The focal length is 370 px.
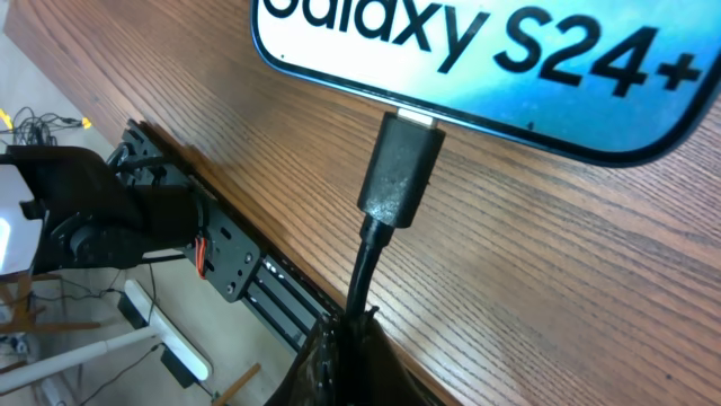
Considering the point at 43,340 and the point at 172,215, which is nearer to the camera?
the point at 172,215

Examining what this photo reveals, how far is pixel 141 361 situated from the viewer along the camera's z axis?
183.8 cm

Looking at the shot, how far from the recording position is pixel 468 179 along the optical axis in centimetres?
27.6

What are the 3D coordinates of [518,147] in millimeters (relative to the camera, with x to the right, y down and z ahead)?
(115, -39, 260)

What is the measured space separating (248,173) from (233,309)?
4.451ft

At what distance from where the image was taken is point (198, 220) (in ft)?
1.155

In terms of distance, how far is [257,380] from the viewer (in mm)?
1508

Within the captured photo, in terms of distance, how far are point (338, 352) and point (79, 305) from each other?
2.619 metres

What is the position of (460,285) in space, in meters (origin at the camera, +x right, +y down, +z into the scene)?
(0.079, 0.065, 0.281)

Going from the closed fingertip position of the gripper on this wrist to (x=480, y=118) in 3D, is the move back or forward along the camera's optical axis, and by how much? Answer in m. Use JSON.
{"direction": "back", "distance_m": 0.037}

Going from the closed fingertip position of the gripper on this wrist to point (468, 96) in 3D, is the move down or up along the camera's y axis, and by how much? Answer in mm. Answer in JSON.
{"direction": "up", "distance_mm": 51}

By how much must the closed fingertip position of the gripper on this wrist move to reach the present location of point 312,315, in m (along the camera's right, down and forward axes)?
(-0.039, 0.065, 0.227)

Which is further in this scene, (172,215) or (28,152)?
(172,215)

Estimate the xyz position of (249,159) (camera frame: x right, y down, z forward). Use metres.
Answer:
(-0.109, -0.042, 0.371)

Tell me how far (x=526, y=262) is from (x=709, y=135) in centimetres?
12.8

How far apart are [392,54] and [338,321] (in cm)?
6.0

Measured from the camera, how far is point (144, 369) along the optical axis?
1.826m

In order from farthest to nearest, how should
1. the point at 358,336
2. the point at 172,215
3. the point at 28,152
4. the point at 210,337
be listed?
the point at 210,337
the point at 172,215
the point at 28,152
the point at 358,336

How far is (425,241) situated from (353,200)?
0.236ft

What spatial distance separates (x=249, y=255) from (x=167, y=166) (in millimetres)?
140

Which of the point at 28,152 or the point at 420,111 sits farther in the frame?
the point at 28,152

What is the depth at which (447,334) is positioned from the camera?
286 millimetres

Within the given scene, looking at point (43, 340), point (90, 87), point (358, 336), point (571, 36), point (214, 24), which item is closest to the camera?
point (571, 36)

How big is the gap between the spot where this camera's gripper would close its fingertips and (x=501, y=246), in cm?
20.2

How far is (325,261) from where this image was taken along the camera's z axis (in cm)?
33.4

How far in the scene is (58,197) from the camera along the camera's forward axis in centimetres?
23.7

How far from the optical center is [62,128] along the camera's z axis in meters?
2.065
